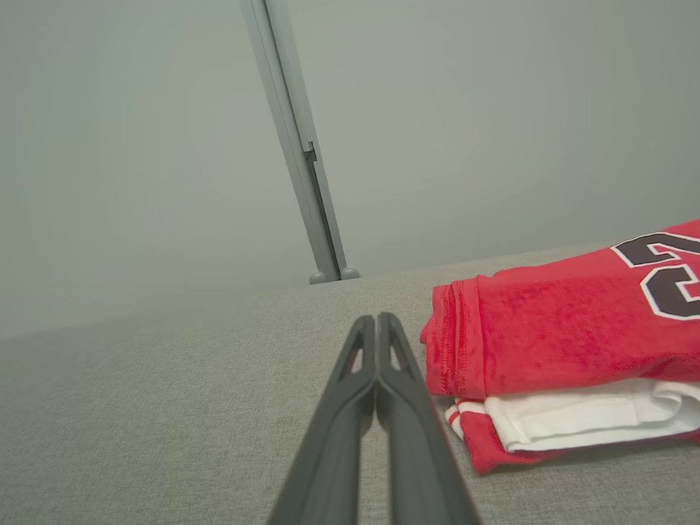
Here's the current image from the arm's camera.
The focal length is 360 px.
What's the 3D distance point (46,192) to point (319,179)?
Roughly 57.5 centimeters.
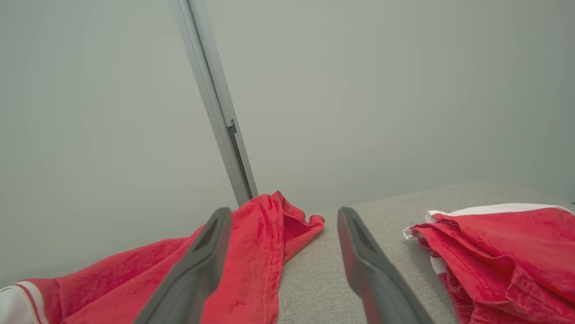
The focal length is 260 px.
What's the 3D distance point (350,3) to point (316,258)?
Roughly 55.8 centimeters.
